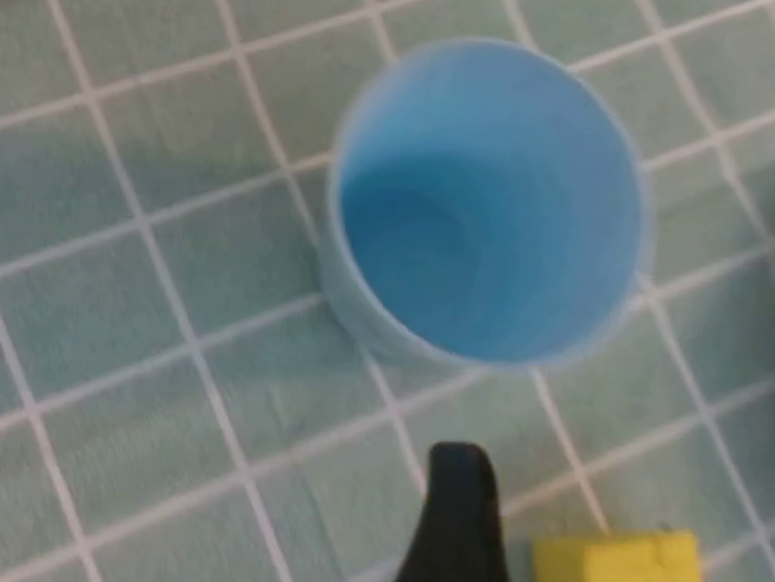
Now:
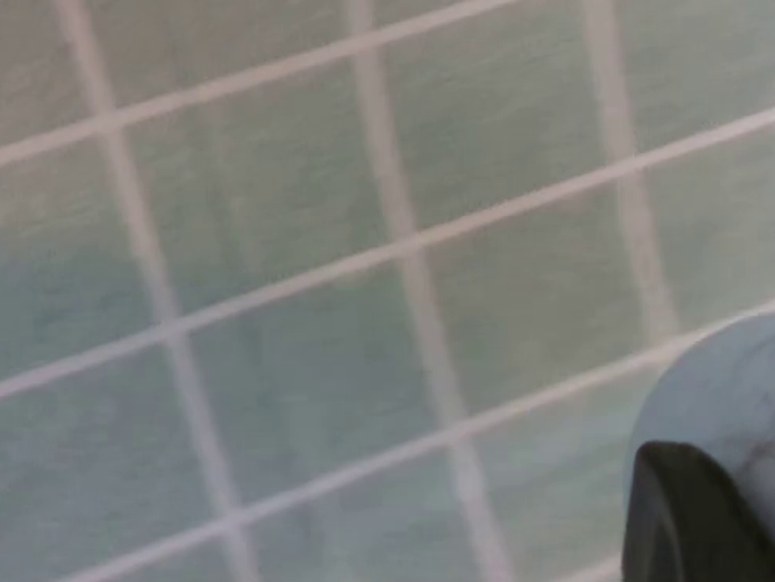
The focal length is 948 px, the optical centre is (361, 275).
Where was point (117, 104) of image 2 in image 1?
[93, 84]
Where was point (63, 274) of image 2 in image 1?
[60, 182]
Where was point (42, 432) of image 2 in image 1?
[47, 285]
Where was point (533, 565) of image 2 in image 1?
[386, 386]
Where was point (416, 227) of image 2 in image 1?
[285, 156]
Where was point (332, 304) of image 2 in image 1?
[233, 206]
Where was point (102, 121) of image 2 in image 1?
[83, 94]
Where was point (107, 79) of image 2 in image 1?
[86, 70]
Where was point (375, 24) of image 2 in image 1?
[250, 35]
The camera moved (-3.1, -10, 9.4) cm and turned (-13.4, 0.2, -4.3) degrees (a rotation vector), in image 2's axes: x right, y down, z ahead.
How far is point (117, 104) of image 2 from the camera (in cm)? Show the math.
Match in image 1: (93, 84)
Lens distortion: small
With the camera's turn undone = (93, 84) rotated by (13.4, -0.2, 4.3) degrees = (92, -185)
Parallax in y = -185 − 104 = -289 px
Pixels from centre = -185 − 275 = -460 px
Depth = (focal length × move down − pixels from centre × move ahead) ÷ parallax = (948 × (-10) − (-460) × 9.4) ÷ (-289) = (-9480 − (-4324)) ÷ (-289) = -5156 ÷ (-289) = 17.8 cm
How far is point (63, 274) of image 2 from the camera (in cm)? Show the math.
Match in image 1: (60, 182)
Lens distortion: small
With the camera's turn undone = (60, 182) rotated by (13.4, -0.2, 4.3) degrees = (56, -76)
Parallax in y = -76 − 274 = -350 px
Pixels from centre = -76 − 275 = -351 px
Depth = (focal length × move down − pixels from centre × move ahead) ÷ parallax = (948 × (-10) − (-351) × 9.4) ÷ (-350) = (-9480 − (-3299.4)) ÷ (-350) = -6180.6 ÷ (-350) = 17.7 cm
